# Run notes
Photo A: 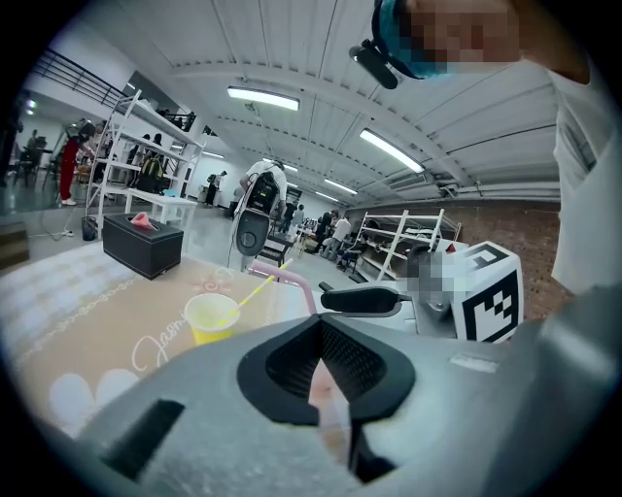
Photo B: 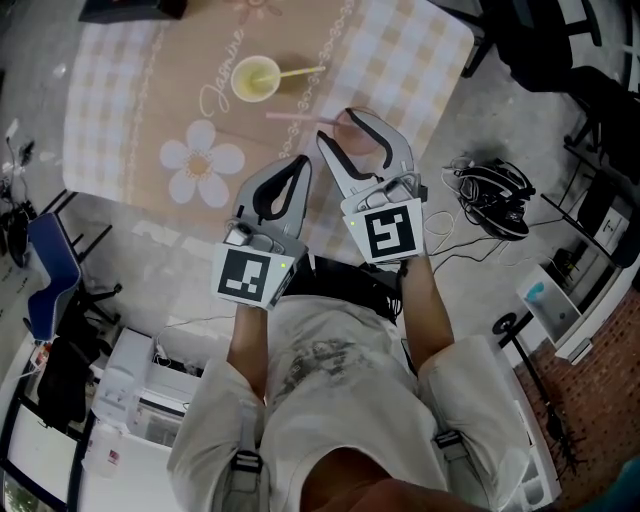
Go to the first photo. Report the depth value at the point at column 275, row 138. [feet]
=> About 10.5 ft.
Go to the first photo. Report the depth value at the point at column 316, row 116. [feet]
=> About 7.4 ft.
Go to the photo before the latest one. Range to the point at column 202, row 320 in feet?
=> About 0.5 ft.
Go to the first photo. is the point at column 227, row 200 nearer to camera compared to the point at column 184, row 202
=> No.
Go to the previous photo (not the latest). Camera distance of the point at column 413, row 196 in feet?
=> About 11.1 ft.
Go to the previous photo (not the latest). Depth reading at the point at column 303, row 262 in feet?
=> About 11.5 ft.
